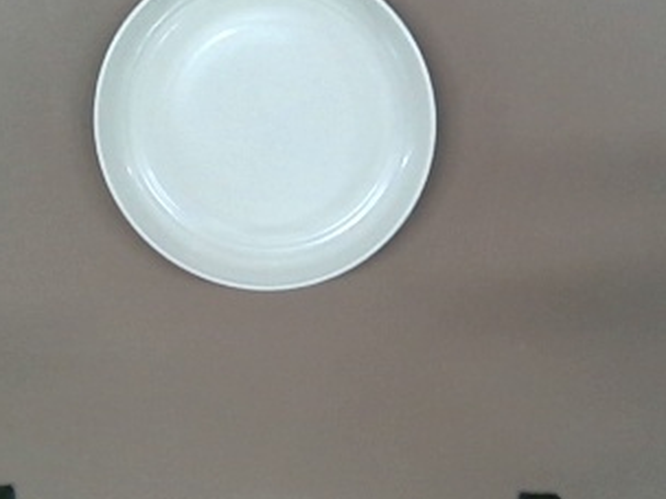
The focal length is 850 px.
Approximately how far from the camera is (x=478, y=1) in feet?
1.611

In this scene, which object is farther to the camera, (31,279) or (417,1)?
(31,279)

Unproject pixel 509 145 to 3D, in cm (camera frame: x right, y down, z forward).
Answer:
(10.8, -6.4, 51.7)

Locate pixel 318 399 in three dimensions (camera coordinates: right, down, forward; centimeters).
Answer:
(-0.9, 9.9, 56.8)

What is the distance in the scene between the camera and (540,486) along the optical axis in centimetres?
58.6

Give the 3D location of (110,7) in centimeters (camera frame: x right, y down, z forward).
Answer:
(-13.1, -14.3, 49.2)

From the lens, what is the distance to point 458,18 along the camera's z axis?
49.4 cm

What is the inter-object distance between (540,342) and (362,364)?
11.6 centimetres

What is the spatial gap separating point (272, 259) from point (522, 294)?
16.1cm

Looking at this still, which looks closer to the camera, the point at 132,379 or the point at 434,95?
the point at 434,95

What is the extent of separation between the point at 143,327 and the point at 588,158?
11.85 inches

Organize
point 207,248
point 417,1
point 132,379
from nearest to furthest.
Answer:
point 417,1
point 207,248
point 132,379

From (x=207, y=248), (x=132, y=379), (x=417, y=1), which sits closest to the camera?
(x=417, y=1)

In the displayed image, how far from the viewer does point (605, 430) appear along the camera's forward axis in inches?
22.58

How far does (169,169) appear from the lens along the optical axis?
515mm

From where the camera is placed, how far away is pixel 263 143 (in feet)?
1.682

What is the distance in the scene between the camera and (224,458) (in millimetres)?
581

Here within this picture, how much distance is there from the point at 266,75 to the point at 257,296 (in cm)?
14.1

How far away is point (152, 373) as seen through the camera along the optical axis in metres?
0.562

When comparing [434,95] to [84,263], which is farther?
[84,263]

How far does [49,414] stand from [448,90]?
1.106ft

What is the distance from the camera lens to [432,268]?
0.540 m

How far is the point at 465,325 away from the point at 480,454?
0.310 feet
